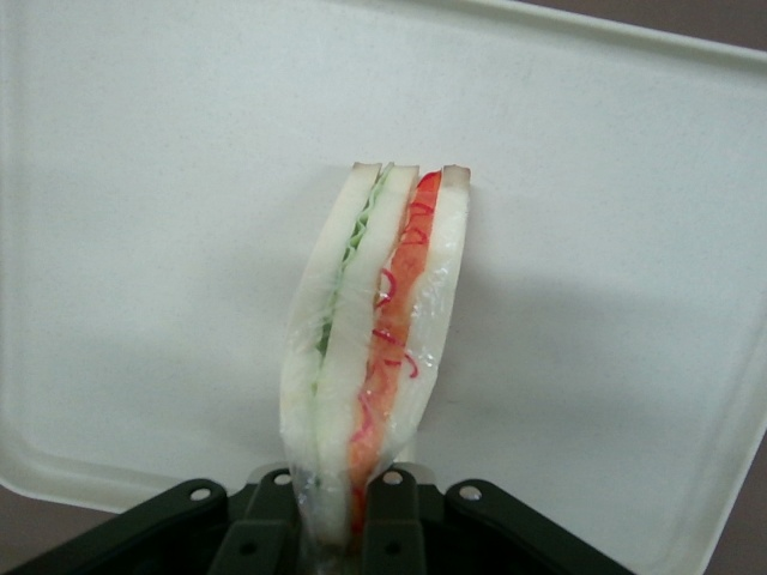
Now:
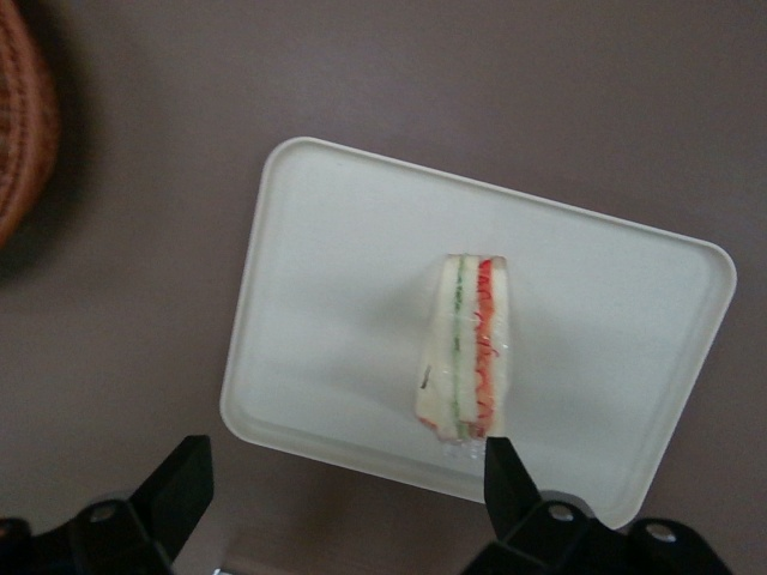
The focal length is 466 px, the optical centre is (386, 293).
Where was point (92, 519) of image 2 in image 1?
on the gripper
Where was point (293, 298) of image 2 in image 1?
[73, 241]
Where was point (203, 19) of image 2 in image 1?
out of view
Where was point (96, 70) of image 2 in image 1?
out of view
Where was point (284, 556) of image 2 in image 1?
out of view
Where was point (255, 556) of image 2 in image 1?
out of view
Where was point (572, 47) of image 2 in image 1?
out of view
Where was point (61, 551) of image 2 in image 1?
on the gripper
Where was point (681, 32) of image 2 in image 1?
out of view
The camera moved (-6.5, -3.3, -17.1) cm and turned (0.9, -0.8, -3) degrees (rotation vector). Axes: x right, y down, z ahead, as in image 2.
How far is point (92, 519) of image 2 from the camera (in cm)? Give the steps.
In image 1: it moves with the camera, so can't triangulate
Depth by eye ≈ 10.1 cm
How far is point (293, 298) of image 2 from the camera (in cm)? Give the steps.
In image 1: (73, 241)
Lens distortion: small
Corrected for the turn = (73, 241) rotated by (-0.9, 0.8, 3) degrees = (86, 233)
Disparity in x = 86 − 293 = -207 px
Pixels from centre = 86 − 386 = -300 px
Depth = (focal length × move right − pixels from centre × move ahead) / disparity = (466 × (-6.5) − (-300) × (-17.1)) / (-207) = (-3029 − 5130) / (-207) = -8159 / (-207) = 39.4 cm
